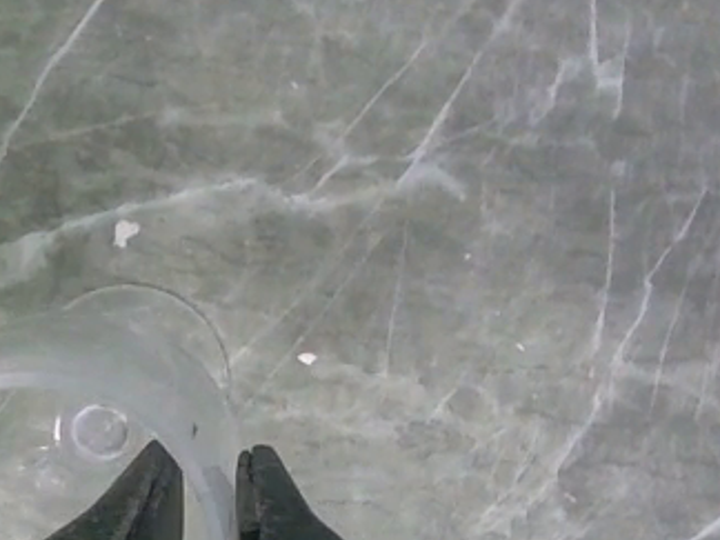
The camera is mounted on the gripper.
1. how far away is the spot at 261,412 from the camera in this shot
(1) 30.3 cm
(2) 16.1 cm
1
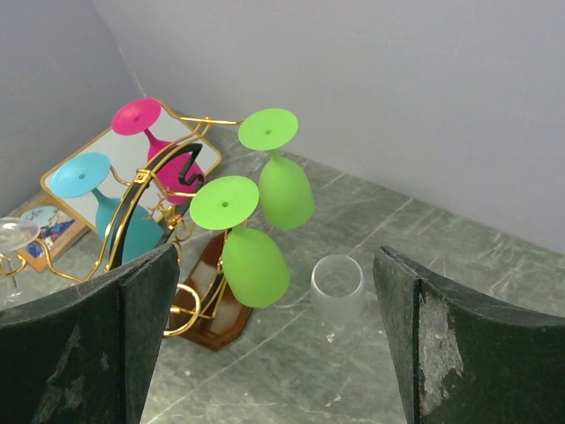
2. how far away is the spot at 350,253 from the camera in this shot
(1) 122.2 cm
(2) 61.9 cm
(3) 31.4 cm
2
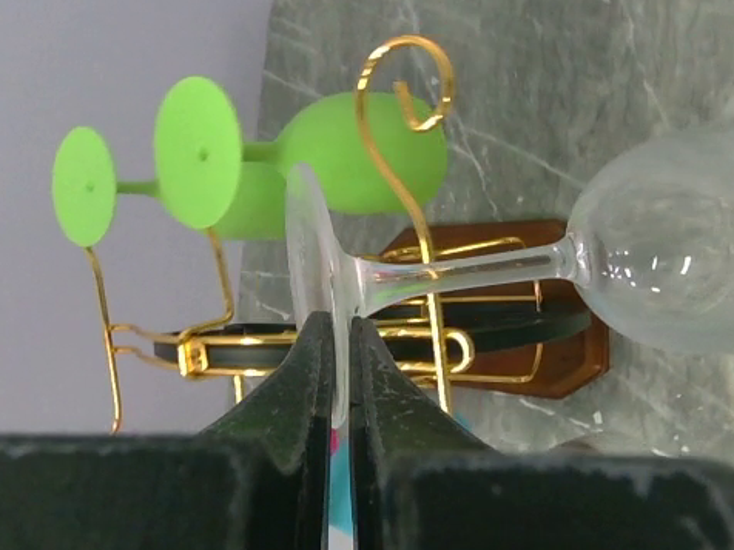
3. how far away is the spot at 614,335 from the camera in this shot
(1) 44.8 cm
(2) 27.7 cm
1
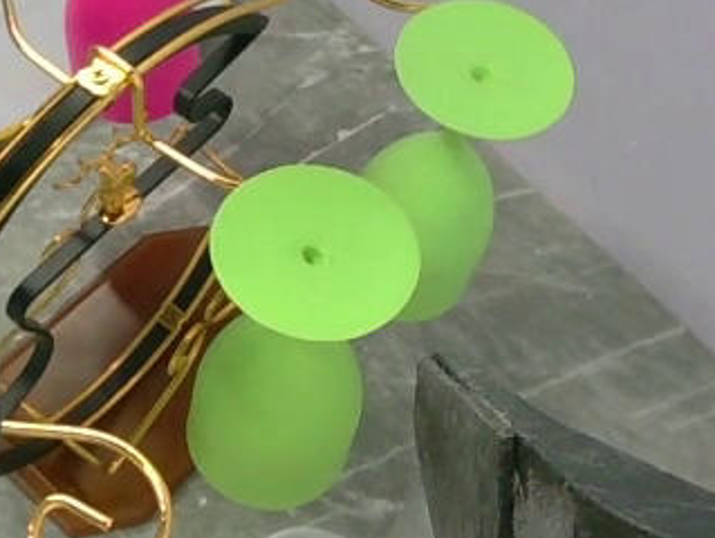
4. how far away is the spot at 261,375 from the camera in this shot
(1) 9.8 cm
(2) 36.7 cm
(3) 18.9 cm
2
